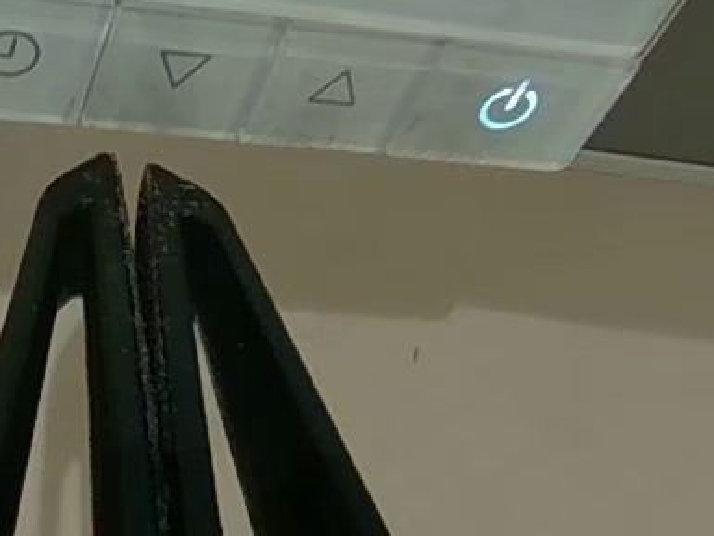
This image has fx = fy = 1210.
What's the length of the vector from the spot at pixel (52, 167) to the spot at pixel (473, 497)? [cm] 11.3 cm
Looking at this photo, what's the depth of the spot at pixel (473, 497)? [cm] 22.5 cm
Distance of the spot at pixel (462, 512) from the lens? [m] 0.228 m
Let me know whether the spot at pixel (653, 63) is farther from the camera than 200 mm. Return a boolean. False
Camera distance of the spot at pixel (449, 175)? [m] 0.162 m
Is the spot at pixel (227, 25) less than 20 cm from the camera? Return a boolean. True
